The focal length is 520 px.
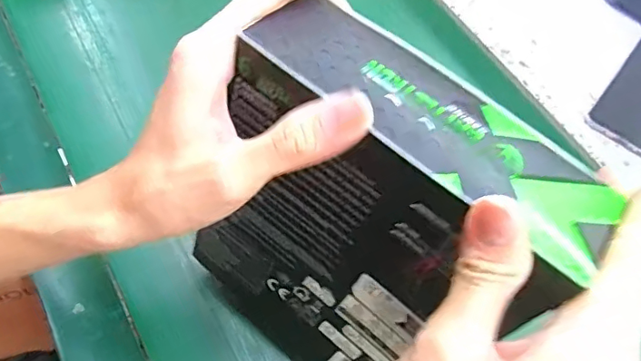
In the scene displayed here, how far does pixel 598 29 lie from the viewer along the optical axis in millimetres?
576

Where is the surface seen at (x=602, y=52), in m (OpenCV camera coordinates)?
(0.269, -0.122, 0.559)

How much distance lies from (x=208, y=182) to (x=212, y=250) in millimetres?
129

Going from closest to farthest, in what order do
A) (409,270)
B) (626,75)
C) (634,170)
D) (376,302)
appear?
(409,270), (376,302), (634,170), (626,75)

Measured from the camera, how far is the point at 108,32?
0.484 metres

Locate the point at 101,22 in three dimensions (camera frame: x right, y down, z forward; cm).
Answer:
(-20.8, -14.9, 48.0)

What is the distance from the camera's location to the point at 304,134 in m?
0.198

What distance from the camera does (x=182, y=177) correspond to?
20.9 cm

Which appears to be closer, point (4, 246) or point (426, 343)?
point (426, 343)

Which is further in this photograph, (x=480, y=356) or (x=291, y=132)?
(x=291, y=132)

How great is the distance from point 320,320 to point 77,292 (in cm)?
17.5

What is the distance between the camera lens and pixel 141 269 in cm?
37.0

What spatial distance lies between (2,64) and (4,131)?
7.4cm

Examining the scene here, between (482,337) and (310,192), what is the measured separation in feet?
0.322

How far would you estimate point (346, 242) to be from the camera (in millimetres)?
248

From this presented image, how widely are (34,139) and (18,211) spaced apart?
0.597 ft

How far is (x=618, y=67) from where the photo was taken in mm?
549

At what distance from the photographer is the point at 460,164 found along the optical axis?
0.654 ft

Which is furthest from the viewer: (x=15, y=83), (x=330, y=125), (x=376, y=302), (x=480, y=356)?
(x=15, y=83)

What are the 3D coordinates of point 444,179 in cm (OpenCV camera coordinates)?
(4.3, 0.0, 19.6)

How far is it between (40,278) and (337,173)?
237 millimetres

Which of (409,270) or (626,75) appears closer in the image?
(409,270)

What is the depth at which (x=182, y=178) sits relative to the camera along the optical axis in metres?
0.209
